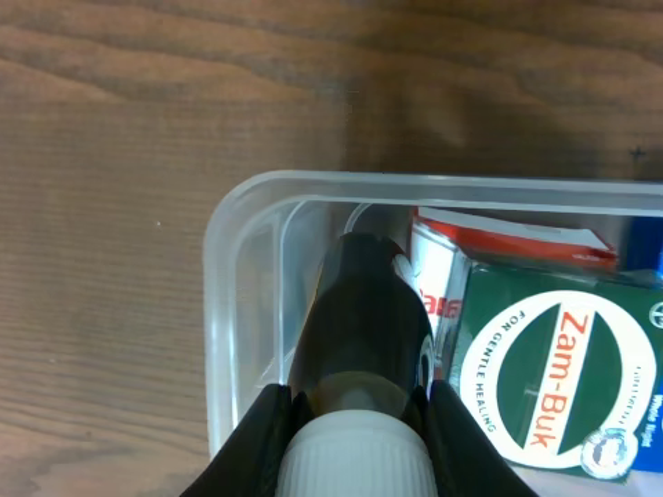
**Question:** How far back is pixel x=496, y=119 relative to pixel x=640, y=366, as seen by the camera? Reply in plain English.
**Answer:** Pixel x=496, y=119 sits 5.3 centimetres further back.

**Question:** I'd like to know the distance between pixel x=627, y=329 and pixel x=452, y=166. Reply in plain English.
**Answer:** Around 8.8 centimetres.

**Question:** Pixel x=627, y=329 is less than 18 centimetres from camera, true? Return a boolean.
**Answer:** True

